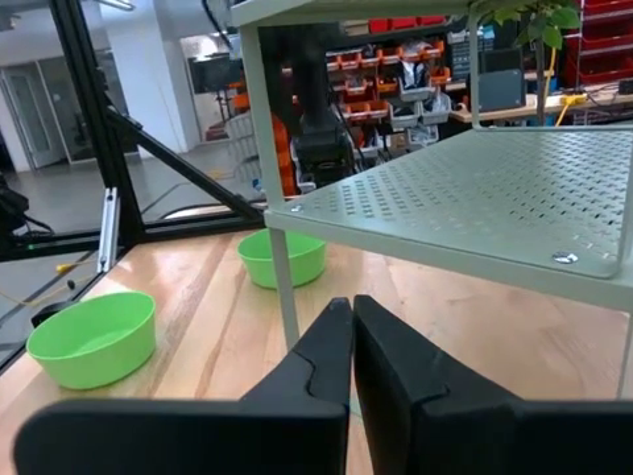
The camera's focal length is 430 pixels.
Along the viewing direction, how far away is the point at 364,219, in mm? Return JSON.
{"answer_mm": 269}

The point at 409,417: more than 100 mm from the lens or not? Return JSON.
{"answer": false}

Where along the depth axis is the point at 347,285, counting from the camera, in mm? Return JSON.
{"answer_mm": 528}

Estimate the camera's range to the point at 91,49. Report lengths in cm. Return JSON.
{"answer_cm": 68.9}

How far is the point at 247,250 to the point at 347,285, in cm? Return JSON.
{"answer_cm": 16.9}

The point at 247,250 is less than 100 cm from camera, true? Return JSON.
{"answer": true}

